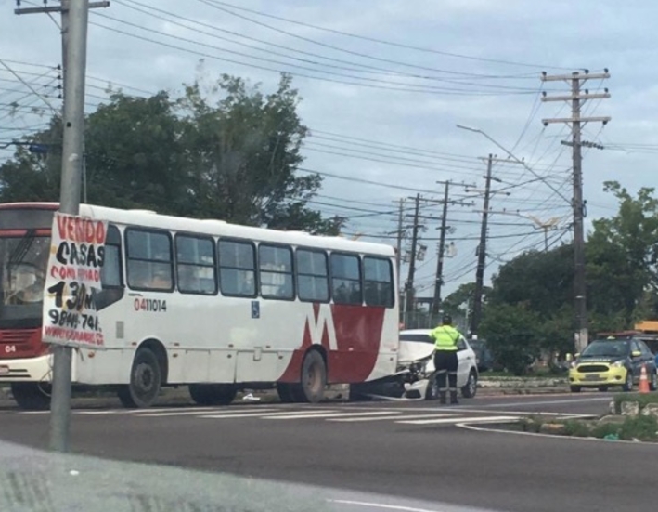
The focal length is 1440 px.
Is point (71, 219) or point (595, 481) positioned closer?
point (71, 219)

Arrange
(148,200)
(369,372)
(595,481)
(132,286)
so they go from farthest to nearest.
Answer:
(148,200) > (369,372) > (132,286) > (595,481)

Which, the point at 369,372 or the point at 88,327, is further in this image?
the point at 369,372

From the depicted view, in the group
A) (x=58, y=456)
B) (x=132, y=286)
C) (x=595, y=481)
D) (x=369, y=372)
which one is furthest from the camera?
(x=369, y=372)

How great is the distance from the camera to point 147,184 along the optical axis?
51581mm

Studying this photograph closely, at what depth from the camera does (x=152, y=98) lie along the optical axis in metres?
52.1

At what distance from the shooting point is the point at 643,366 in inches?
1566

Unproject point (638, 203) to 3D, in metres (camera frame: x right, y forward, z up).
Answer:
(16.39, 76.30, 2.75)

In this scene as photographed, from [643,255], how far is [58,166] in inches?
1558

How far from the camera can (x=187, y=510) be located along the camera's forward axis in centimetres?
798

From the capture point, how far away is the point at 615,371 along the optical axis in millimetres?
40477

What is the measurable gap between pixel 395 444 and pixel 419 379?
49.0 feet

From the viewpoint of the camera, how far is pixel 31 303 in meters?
23.3

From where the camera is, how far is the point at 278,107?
2239 inches

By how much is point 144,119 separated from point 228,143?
17.4ft

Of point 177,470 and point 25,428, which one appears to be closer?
point 177,470

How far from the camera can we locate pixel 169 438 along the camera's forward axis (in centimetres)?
1742

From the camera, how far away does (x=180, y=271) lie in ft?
84.1

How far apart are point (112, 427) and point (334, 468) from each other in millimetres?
5438

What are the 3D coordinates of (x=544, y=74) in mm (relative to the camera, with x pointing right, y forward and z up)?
(8795, 58979, 7392)

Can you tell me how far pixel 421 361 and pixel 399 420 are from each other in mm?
11001

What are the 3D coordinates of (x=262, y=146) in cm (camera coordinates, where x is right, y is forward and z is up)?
(-258, 5577, 423)

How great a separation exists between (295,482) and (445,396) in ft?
48.6
